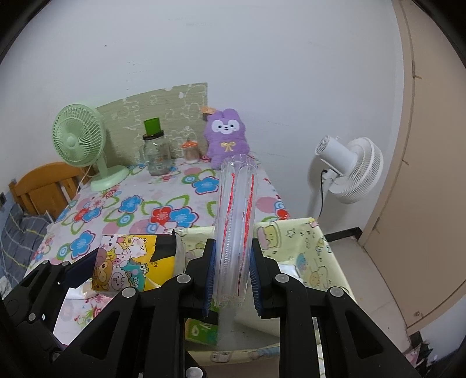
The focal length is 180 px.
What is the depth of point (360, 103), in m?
0.601
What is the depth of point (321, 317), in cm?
6.3
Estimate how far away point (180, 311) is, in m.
0.063
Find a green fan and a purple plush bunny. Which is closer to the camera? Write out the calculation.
Green fan: at (84, 139), depth ≈ 37.9 cm
Purple plush bunny: at (224, 133), depth ≈ 54.9 cm
Compare the depths: 37.9 < 54.9
Answer: green fan
